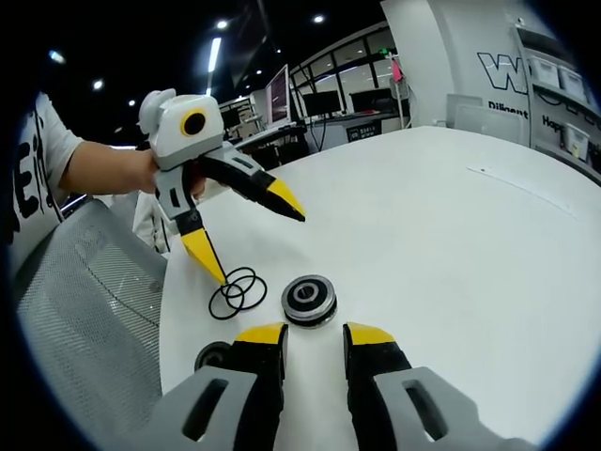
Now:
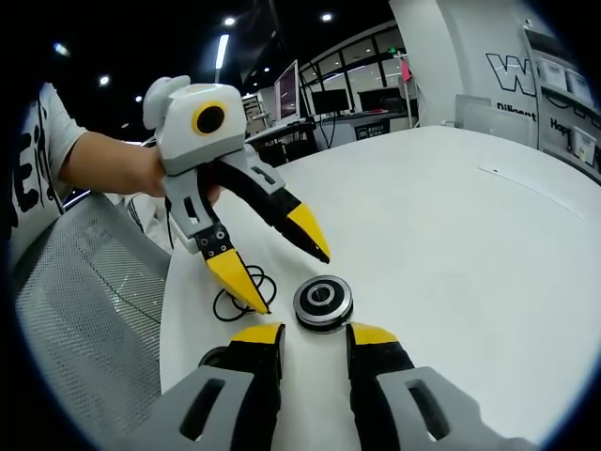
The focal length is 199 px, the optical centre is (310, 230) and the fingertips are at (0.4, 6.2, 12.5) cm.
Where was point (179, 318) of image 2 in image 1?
[176, 317]
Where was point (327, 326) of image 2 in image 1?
[312, 321]
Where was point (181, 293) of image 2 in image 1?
[178, 293]
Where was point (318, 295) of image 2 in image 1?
[304, 293]
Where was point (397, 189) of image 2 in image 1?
[385, 190]
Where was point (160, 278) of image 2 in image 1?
[157, 283]
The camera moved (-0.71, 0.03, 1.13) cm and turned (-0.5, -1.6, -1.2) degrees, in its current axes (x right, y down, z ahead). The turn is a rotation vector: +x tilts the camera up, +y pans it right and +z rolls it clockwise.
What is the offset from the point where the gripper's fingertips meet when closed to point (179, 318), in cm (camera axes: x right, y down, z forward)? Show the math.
Match in image 1: (176, 317)
Lens distortion: too large to triangulate
Estimated depth ≈ 16.0 cm
Right of the camera ≈ -13.6 cm
Down from the camera ≈ 9.2 cm
Offset = (right, down, depth) - fingertips = (-13.6, 9.2, 16.0) - (0.4, 6.2, 12.5) = (-14.0, 3.0, 3.5) cm
Would the fingertips close on that exact spot? no
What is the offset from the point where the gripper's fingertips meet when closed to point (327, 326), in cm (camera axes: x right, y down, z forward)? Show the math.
Match in image 1: (312, 321)
Lens distortion: too large to triangulate
Estimated depth ≈ 12.0 cm
Right of the camera ≈ 1.1 cm
Down from the camera ≈ 6.3 cm
Offset = (right, down, depth) - fingertips = (1.1, 6.3, 12.0) - (0.4, 6.2, 12.5) = (0.7, 0.1, -0.5) cm
Would the fingertips close on that exact spot? yes
